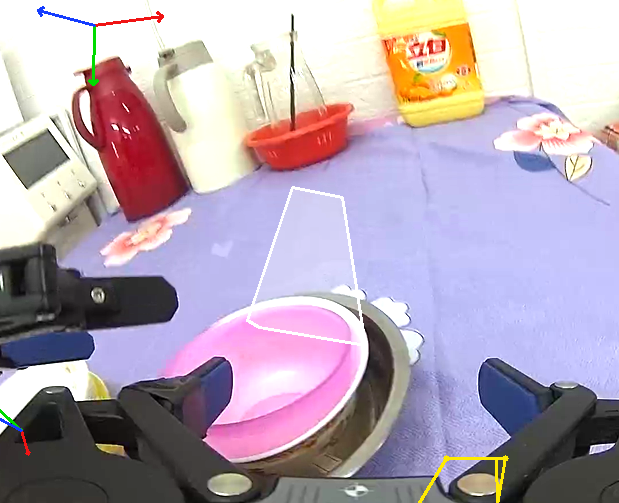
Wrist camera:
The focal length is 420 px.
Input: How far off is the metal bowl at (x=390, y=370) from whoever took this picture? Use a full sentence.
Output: Looking through the camera, the metal bowl at (x=390, y=370) is about 168 mm away.
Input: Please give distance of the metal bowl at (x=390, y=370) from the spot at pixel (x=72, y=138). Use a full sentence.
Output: The metal bowl at (x=390, y=370) and the spot at pixel (x=72, y=138) sit about 935 mm from each other.
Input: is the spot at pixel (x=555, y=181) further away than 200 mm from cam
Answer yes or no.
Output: Yes.
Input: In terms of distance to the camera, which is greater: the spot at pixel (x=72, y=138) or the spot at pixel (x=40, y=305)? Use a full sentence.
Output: Of the spot at pixel (x=72, y=138) and the spot at pixel (x=40, y=305), the more remote from the camera is the spot at pixel (x=72, y=138).
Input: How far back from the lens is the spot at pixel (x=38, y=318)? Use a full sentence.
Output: In this image, the depth of the spot at pixel (x=38, y=318) is roughly 99 mm.
